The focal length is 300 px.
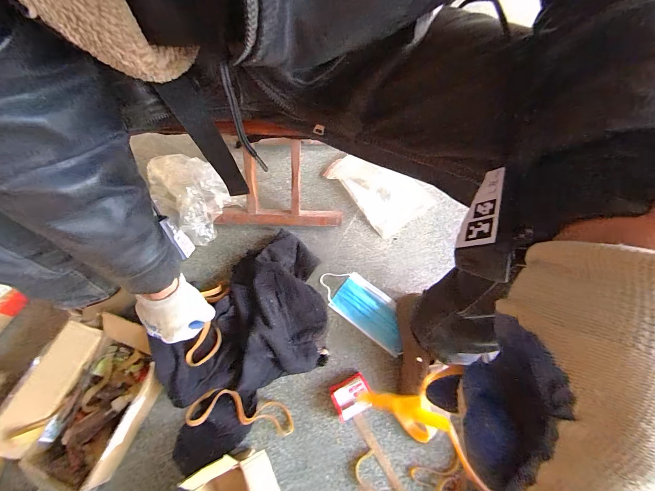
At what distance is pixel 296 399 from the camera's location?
1.844 feet

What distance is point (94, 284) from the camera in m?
0.500

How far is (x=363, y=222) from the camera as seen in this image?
694 millimetres

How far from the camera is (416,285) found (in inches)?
25.24

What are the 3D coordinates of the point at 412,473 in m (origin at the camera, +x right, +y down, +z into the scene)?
(0.147, 0.393, 0.522)

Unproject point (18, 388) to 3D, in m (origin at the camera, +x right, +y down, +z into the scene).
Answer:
(-0.493, 0.227, 0.483)

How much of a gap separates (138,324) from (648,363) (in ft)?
2.025

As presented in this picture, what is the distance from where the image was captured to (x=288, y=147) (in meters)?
0.755

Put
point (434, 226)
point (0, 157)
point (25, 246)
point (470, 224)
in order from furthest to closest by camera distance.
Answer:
point (434, 226)
point (25, 246)
point (0, 157)
point (470, 224)

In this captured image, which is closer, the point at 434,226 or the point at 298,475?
the point at 298,475

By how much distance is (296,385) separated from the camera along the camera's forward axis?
22.44 inches

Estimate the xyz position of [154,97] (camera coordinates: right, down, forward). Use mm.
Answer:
(-176, -150, 307)

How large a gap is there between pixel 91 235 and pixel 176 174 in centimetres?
38.7

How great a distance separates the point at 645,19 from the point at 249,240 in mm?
638

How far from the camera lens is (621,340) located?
0.096m

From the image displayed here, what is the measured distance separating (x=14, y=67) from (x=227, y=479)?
0.627 meters

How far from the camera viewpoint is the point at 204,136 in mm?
351

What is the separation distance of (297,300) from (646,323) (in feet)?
1.621

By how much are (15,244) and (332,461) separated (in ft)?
1.887

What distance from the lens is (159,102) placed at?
31.1cm

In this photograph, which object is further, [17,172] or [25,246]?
[25,246]

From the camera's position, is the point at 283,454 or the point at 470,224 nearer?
the point at 470,224

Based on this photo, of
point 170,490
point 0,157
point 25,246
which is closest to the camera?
point 0,157
